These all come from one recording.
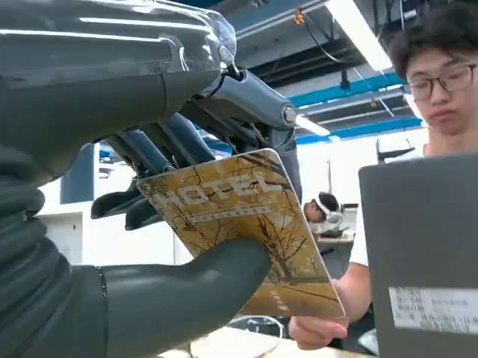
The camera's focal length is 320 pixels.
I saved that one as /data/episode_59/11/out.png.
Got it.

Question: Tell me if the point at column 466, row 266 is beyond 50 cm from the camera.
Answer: No

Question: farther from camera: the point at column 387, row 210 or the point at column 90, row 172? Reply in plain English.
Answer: The point at column 90, row 172 is the more distant one.

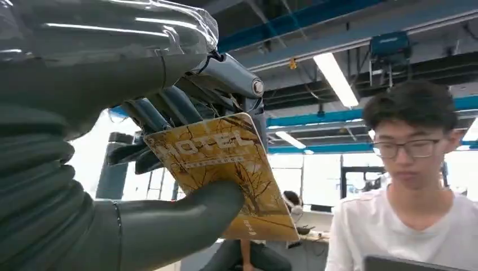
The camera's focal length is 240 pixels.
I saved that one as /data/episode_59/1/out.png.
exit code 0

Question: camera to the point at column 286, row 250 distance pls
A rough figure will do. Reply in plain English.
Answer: 242 cm from the camera.

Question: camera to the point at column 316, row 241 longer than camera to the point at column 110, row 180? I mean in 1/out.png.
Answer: Yes

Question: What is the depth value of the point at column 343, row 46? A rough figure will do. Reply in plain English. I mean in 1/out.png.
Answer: It's 226 cm away.

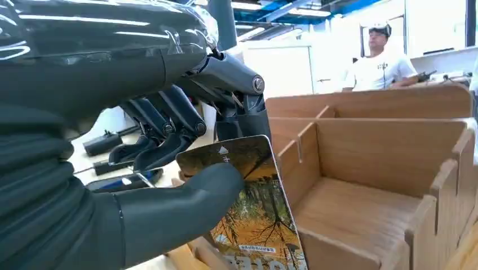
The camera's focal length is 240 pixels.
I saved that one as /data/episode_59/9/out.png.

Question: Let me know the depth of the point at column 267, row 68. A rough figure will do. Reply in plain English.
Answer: Roughly 53 cm from the viewpoint.

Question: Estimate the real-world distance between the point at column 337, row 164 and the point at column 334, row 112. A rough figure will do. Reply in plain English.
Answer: It comes to 5 cm.

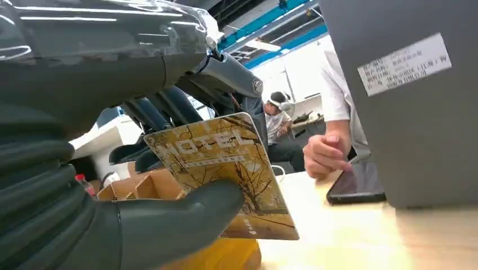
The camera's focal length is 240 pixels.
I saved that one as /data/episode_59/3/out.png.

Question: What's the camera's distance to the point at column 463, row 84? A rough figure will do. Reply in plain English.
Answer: 20 cm.

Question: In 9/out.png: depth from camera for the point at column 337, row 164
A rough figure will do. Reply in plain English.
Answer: I'd say 21 cm.

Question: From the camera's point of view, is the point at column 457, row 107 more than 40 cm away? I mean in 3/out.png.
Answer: No

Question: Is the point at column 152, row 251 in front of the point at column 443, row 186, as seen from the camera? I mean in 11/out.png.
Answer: No

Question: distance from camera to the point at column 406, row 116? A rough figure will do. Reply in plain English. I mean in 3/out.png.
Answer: Close to 23 cm.

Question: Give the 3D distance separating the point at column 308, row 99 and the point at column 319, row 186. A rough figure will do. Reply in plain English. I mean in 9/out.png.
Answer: ~9 cm

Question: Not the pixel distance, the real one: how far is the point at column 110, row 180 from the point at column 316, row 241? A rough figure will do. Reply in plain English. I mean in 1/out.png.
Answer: approx 208 cm

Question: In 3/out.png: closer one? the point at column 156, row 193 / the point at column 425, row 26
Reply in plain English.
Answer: The point at column 425, row 26, it seems.

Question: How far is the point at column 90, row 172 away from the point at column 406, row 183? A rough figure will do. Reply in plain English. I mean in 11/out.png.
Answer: They're about 70 cm apart.

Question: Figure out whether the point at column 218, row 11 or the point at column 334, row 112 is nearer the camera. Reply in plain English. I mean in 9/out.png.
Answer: It's the point at column 334, row 112.

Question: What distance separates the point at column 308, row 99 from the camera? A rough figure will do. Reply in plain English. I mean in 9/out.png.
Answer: About 25 cm from the camera.

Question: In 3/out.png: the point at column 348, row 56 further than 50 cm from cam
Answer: No

